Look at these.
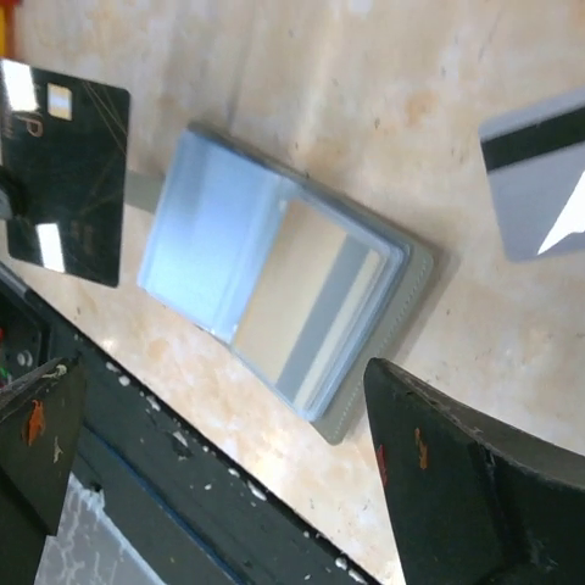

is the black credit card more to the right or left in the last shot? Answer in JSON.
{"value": "left"}
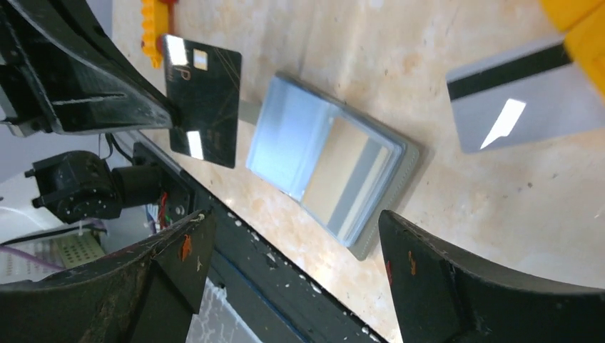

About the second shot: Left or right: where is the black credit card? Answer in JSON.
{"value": "left"}
